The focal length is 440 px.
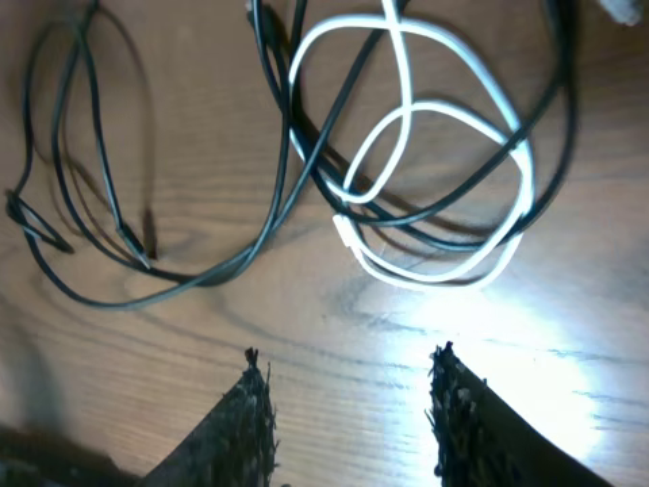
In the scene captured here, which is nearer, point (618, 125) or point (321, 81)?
point (618, 125)

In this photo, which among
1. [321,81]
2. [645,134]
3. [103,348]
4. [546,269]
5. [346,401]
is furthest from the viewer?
[103,348]

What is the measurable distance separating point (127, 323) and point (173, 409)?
74 millimetres

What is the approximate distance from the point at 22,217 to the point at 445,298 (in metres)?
0.364

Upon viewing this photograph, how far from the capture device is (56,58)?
333 millimetres

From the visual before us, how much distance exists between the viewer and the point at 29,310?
16.03 inches

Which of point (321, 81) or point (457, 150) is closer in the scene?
point (457, 150)

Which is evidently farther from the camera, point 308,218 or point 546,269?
point 308,218

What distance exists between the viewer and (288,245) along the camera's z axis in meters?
0.261

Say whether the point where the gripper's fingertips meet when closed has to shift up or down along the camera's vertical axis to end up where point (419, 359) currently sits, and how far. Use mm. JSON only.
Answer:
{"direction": "down", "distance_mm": 27}

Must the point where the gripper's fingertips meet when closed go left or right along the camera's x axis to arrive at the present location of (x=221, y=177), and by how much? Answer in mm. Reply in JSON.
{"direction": "left", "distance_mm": 67}

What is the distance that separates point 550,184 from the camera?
189mm

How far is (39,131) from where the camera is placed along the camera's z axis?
35.6 centimetres

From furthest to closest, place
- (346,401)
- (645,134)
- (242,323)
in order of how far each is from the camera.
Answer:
(242,323)
(346,401)
(645,134)

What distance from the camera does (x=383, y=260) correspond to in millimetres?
234

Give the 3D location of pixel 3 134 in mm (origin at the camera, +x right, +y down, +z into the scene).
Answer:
(-276, -94, 381)

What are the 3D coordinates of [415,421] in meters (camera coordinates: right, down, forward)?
(0.051, 0.098, 0.241)

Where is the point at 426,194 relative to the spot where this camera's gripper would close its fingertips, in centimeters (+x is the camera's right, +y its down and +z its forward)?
(4.8, -5.9, 12.2)

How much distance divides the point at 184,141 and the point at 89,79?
0.097 m

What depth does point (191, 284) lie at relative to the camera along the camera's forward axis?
0.296 metres

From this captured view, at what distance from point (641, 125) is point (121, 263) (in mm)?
329

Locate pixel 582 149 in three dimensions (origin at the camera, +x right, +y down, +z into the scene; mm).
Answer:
(109, -40, 181)

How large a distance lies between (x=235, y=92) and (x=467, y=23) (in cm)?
13.4

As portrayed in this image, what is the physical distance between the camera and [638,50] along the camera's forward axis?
6.57 inches

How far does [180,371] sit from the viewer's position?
324 millimetres

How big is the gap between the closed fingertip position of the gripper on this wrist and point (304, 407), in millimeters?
194

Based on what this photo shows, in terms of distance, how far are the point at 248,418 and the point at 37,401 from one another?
0.448m
